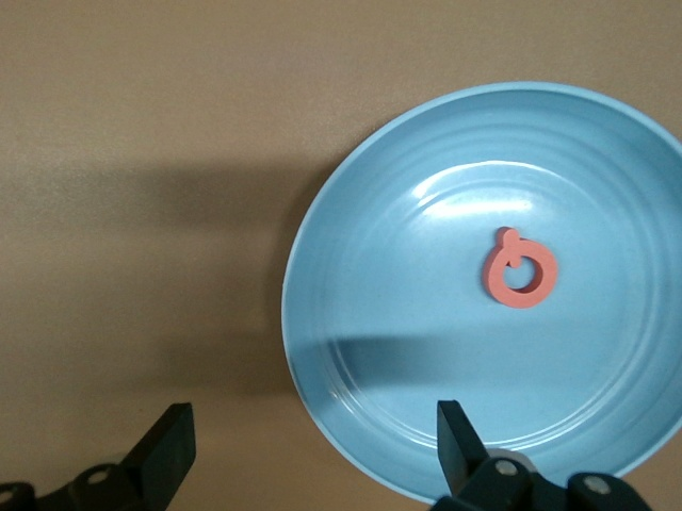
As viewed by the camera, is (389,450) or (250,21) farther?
(389,450)

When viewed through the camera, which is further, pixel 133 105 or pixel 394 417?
pixel 394 417

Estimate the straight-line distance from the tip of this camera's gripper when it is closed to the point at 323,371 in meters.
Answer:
0.034

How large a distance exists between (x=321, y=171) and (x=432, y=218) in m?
0.056

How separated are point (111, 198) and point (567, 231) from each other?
0.715 ft

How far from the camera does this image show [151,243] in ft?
0.658

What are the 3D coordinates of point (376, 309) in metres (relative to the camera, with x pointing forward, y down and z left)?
(0.201, 0.025, -0.016)

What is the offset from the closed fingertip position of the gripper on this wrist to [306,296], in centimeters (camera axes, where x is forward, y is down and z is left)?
(2.4, -4.2, 0.6)

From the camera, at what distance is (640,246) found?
192mm

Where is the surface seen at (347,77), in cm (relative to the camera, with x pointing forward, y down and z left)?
(18.6, -8.1, -0.2)

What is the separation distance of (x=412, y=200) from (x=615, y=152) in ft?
0.293

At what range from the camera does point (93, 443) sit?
0.221m

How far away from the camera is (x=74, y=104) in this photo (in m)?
0.189

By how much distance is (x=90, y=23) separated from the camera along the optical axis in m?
0.182

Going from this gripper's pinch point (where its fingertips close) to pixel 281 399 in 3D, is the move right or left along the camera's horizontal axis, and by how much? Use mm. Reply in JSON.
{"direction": "left", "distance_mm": 21}

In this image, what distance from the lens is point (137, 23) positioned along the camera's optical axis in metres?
0.182

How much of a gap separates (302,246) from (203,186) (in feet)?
0.198

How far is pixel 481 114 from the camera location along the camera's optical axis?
173 mm

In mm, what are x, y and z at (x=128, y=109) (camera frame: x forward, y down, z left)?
(189, -69, 99)

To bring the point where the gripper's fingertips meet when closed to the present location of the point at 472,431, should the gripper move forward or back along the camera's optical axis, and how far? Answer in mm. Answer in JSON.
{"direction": "back", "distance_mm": 39}

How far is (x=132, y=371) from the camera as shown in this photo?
21.3cm

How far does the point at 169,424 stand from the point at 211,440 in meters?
0.102

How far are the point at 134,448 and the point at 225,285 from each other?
9.7cm

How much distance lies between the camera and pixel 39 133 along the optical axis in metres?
0.191
